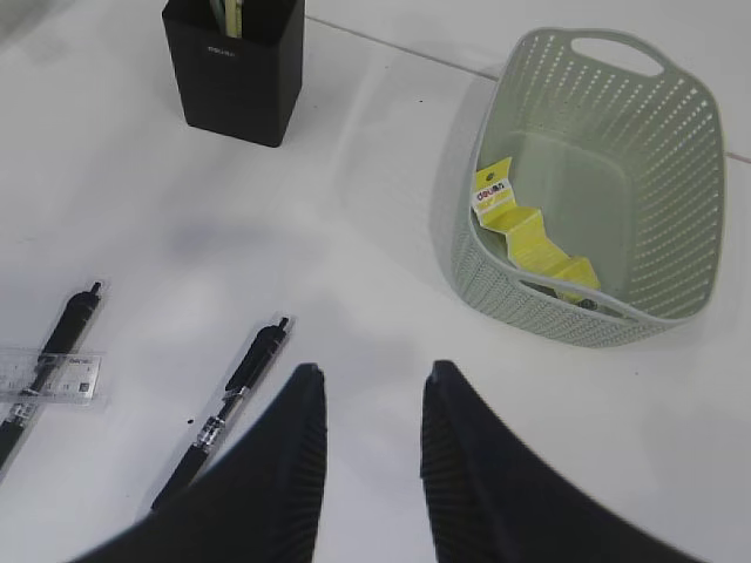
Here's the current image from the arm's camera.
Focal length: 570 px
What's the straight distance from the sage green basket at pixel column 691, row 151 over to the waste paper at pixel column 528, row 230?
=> About 12.6 cm
